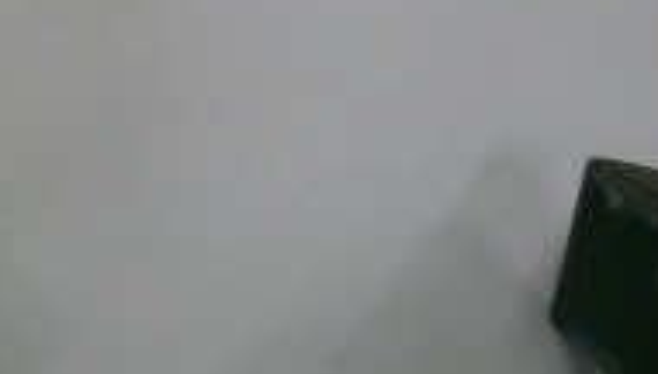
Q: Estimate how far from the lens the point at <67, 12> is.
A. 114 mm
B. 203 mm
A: A
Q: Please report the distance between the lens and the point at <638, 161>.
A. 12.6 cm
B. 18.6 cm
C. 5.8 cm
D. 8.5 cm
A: A
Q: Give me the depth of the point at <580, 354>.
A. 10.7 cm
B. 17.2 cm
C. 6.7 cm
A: A
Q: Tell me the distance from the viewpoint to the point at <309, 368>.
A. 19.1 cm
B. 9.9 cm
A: B
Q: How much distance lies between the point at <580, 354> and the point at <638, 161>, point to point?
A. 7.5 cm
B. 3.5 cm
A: B
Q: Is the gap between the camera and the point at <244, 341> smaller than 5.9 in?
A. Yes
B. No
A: A
